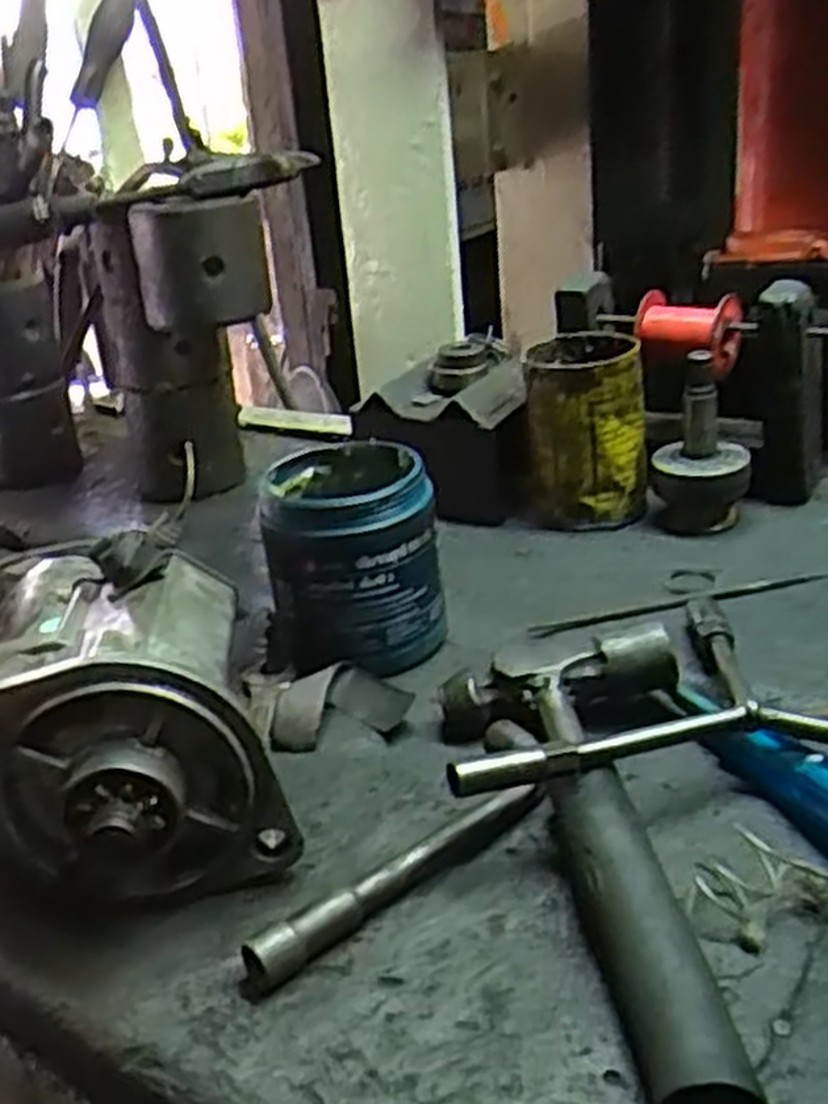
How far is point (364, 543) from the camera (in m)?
0.50
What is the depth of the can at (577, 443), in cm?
67.4
